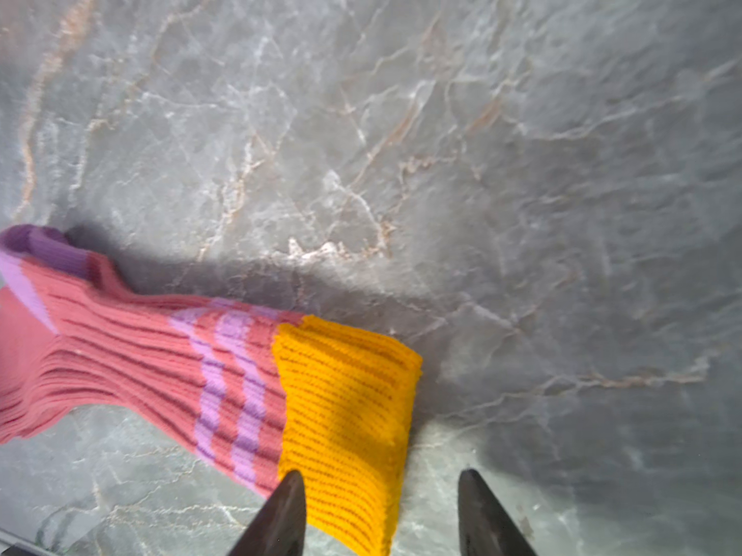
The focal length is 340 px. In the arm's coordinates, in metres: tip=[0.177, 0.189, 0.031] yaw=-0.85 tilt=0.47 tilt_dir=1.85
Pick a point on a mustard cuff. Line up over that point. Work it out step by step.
Mustard cuff: at (342, 411)
Where the gripper would land: (395, 466)
Offset right in the picture ~ -0.018 m
Offset up in the picture ~ 0.014 m
Picture right, in the arm's axes = (cos(yaw), sin(yaw)) = (cos(-0.85), sin(-0.85)) = (0.660, -0.751)
Picture up, in the arm's axes = (-sin(yaw), cos(yaw)) = (0.751, 0.660)
Move = offset right * picture right + offset up * picture up = -0.018 * (0.660, -0.751) + 0.014 * (0.751, 0.660) = (-0.001, 0.023) m
Goal = tip + move = (0.177, 0.189) + (-0.001, 0.023) = (0.176, 0.212) m
Length of the move = sqrt((-0.001)**2 + 0.023**2) = 0.023 m
Lined up before the move (within 0.02 m)? 0.023 >= 0.02, so no
